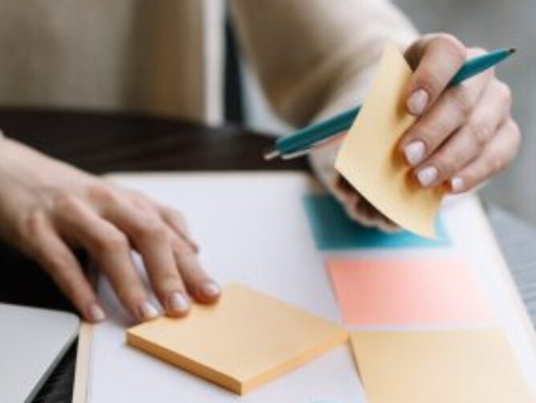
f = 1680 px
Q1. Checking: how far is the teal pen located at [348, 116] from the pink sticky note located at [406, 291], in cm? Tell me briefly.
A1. Somewhere around 9.6 centimeters.

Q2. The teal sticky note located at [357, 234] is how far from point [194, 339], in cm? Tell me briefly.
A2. Best guess: 16.1 centimeters.

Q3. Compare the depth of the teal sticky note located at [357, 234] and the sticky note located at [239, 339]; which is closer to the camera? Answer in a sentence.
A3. The sticky note is nearer.

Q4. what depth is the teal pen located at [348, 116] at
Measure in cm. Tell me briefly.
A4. Estimated at 81.1 centimeters.

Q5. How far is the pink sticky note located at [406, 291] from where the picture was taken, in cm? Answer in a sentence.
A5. The pink sticky note located at [406, 291] sits about 83.8 centimeters away.

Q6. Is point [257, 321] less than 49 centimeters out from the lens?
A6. Nope

